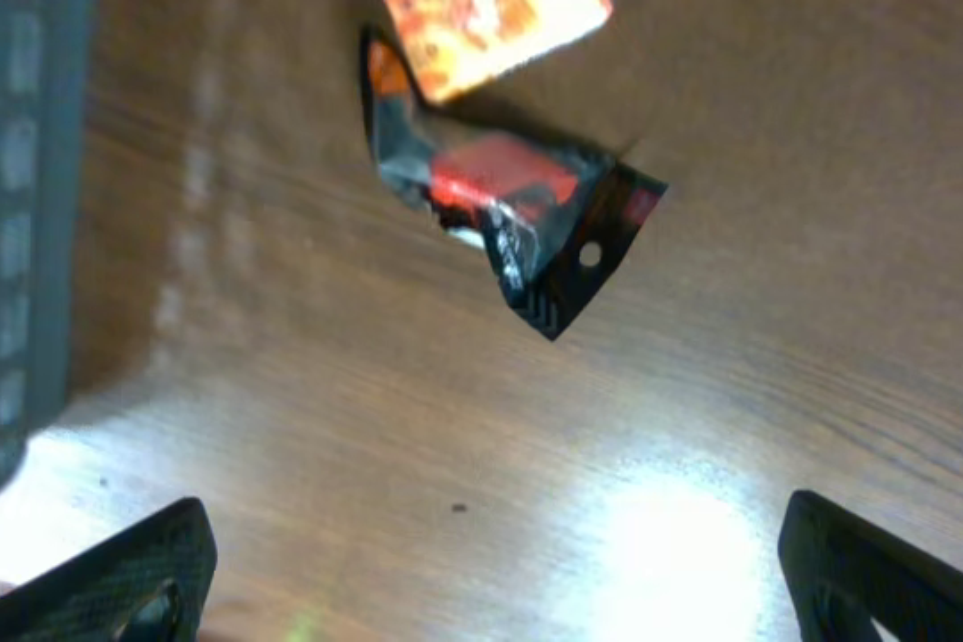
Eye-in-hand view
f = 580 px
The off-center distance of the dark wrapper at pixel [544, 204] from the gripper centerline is 1.8 cm to the right.
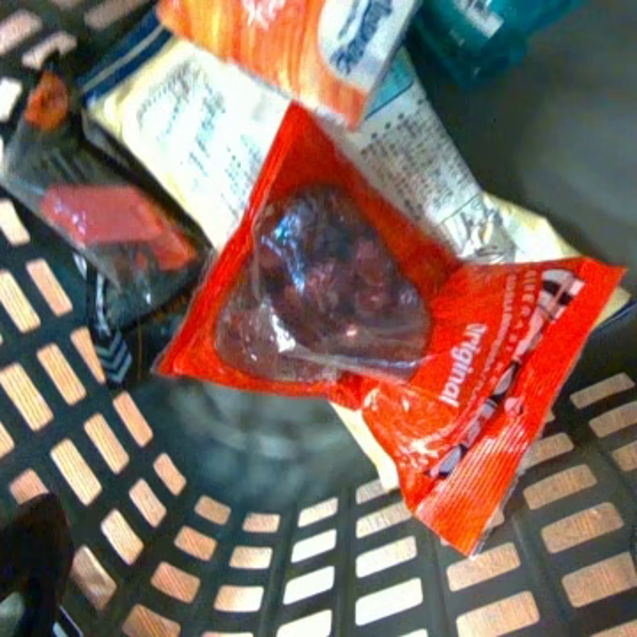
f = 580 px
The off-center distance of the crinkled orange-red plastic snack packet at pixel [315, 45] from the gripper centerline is 1.2 cm to the left.
